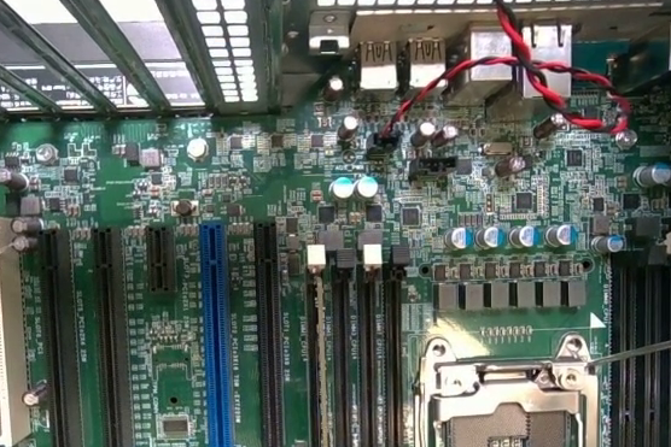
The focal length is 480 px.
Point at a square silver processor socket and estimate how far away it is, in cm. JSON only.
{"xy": [509, 445], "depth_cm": 19.3}
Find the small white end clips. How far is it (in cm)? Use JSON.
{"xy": [318, 253], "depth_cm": 17.1}
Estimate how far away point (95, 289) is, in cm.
18.6
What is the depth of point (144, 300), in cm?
18.9
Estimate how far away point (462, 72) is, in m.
0.164
